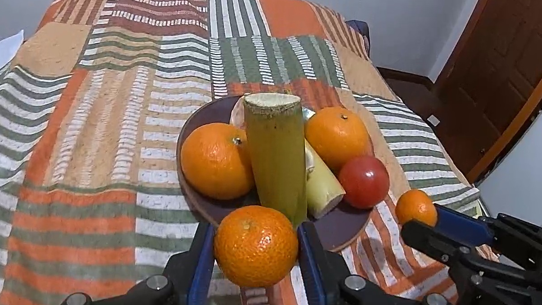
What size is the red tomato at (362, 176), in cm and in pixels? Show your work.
True span ≈ 4.8 cm
Endpoints: (357, 156), (371, 208)
Apparent span = √((371 − 357)² + (208 − 156)²) = 54 px
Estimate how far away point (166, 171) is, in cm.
23.3
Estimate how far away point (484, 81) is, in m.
1.407
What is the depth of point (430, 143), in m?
0.367
